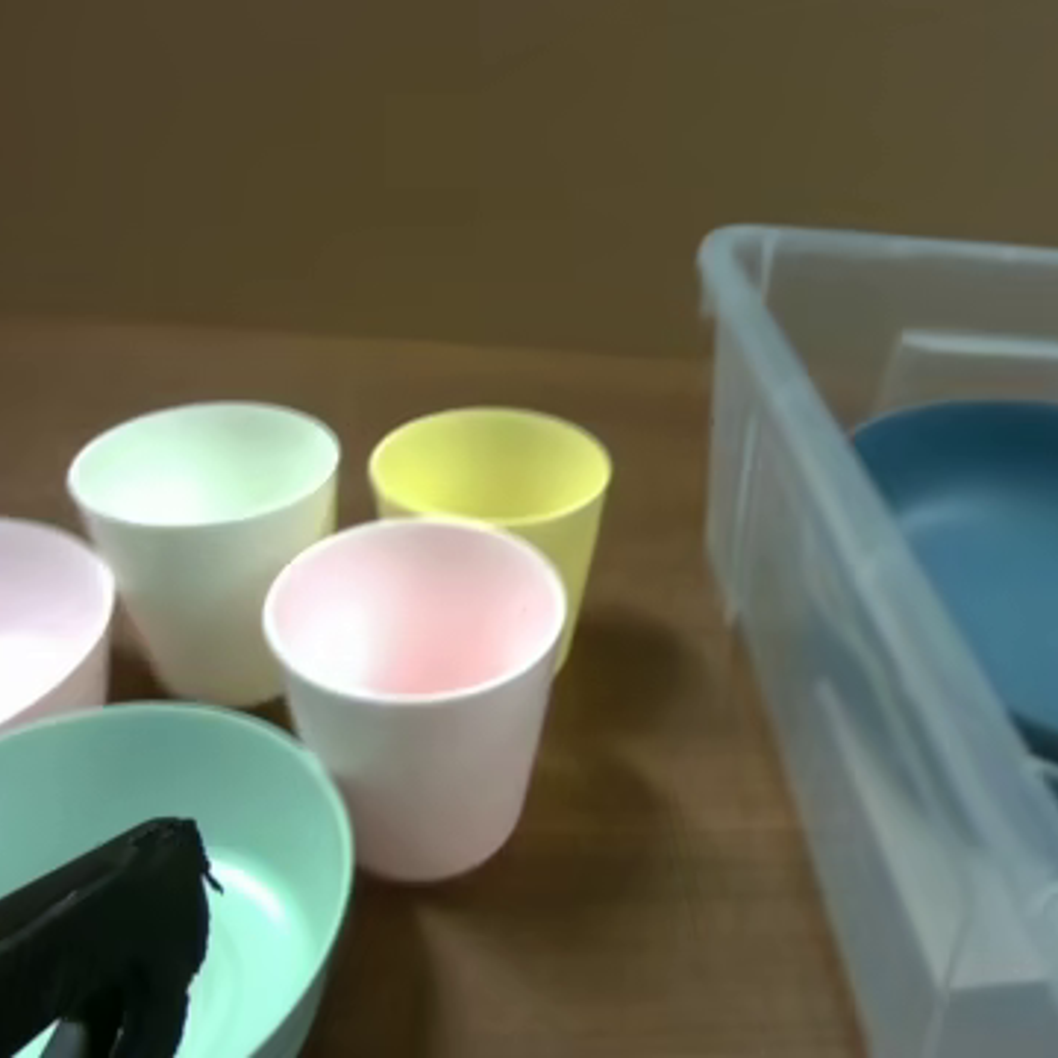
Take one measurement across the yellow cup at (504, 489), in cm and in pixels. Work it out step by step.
Physical span ≈ 8.0 cm
Edge pixels: (420, 418), (590, 563)
Apparent span = √((590 - 420)² + (563 - 418)²) = 223 px
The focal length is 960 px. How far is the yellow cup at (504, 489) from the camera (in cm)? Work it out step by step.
Depth = focal length · physical span / apparent span = 960 · 8.0 / 223 = 34.4 cm
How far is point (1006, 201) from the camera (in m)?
0.575
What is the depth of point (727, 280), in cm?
33.9
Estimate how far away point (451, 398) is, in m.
0.532
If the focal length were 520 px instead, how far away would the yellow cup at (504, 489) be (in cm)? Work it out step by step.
Depth = focal length · physical span / apparent span = 520 · 8.0 / 223 = 18.7 cm
